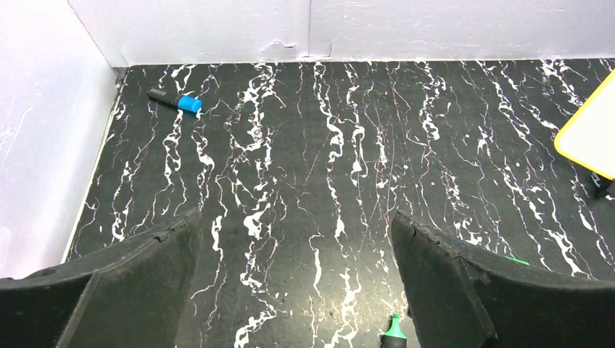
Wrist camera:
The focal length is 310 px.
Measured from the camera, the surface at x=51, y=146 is 0.455 m away.
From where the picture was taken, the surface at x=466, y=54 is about 0.636 m away.
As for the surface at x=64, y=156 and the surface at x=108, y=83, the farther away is the surface at x=108, y=83.
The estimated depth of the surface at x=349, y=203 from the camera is 0.475 m.
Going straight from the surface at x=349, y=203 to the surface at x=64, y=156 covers 0.446 m.
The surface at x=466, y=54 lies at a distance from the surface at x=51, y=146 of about 0.757 m.
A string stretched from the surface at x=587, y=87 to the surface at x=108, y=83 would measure 0.934 m.
